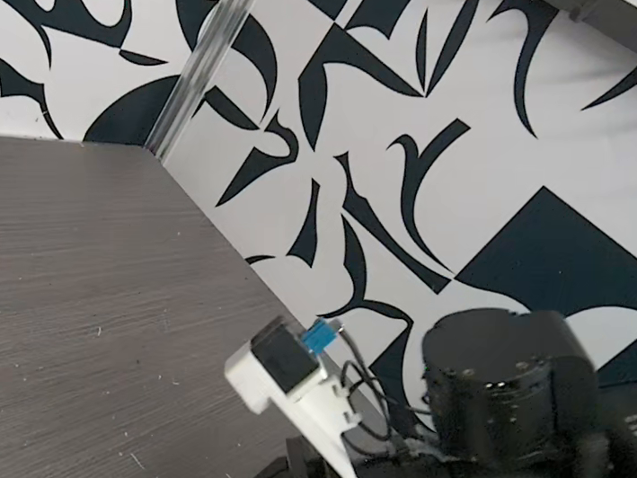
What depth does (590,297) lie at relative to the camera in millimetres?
758

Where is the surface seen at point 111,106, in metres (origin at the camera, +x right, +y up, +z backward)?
(-0.308, 0.188, -0.868)

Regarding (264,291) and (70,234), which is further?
(264,291)

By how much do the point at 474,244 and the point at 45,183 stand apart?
1.707 ft

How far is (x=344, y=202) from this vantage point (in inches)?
34.56

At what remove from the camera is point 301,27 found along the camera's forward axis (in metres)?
0.896

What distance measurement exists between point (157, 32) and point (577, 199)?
55.6 centimetres

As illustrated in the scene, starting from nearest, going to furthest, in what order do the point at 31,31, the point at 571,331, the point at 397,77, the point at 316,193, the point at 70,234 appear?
1. the point at 571,331
2. the point at 70,234
3. the point at 31,31
4. the point at 397,77
5. the point at 316,193

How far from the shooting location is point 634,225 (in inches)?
29.09

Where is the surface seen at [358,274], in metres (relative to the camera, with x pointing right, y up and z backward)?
(0.044, -0.046, -0.874)

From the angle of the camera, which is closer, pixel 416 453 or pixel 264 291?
pixel 416 453

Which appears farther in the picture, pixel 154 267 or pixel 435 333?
pixel 154 267

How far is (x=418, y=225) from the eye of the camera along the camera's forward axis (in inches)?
32.94

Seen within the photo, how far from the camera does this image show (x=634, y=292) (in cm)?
74.1

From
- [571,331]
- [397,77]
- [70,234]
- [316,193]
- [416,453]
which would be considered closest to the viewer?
[571,331]

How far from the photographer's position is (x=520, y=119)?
781 millimetres

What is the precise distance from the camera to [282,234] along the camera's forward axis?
92.1 cm

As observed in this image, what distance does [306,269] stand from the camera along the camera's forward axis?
2.978 feet

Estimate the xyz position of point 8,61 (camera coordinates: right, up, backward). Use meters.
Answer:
(-0.378, 0.209, -0.682)

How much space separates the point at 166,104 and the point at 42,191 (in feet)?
1.122

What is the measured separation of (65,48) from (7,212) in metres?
0.249

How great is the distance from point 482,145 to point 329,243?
0.218 m

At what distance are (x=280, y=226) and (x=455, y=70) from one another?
29.1cm
